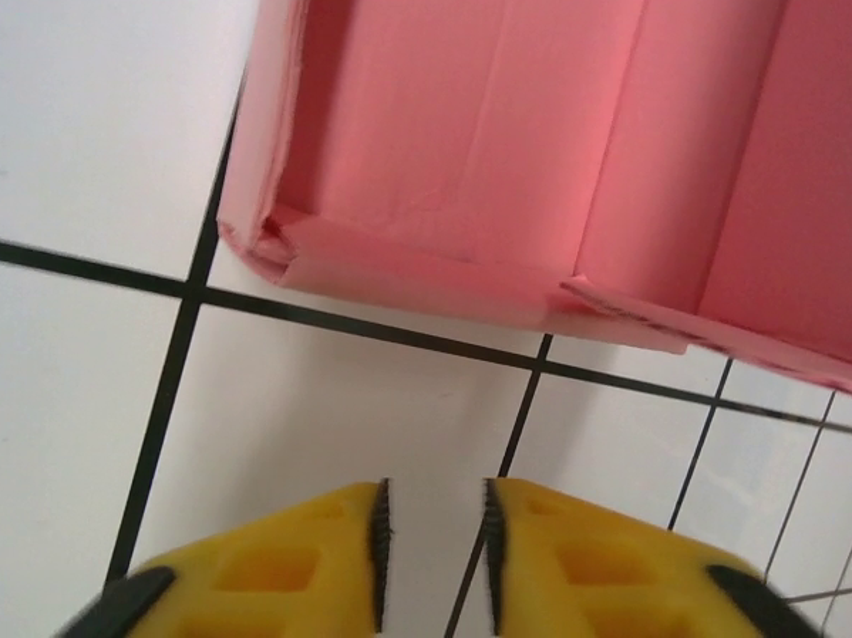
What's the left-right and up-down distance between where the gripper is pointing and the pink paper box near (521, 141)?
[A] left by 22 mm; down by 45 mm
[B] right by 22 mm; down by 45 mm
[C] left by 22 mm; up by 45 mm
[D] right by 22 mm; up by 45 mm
[D] right by 22 mm; up by 45 mm
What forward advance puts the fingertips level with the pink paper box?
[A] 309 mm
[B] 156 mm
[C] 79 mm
[C] 79 mm
